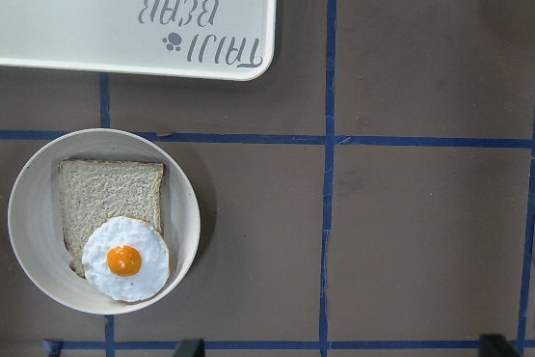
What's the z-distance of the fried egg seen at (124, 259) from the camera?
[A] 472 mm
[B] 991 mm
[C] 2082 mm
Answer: A
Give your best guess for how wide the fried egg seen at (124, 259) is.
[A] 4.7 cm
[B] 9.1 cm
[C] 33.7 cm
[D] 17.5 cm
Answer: B
